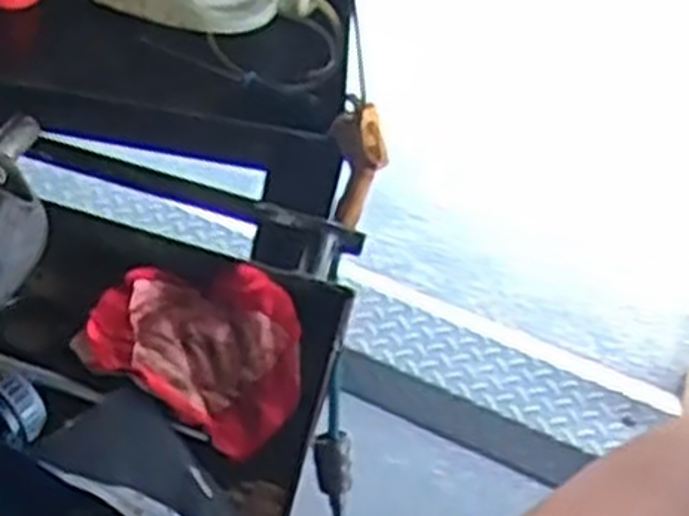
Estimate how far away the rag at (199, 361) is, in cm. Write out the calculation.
Edges: (107, 288), (296, 408)
Physical size ≈ 15.7 cm
Size in pixels = √((296 − 107)² + (408 − 288)²) = 224 px
Focal length ≈ 1070 px
Distance = focal length × physical size ÷ size in pixels = 1070 × 15.7 ÷ 224 = 75.0 cm
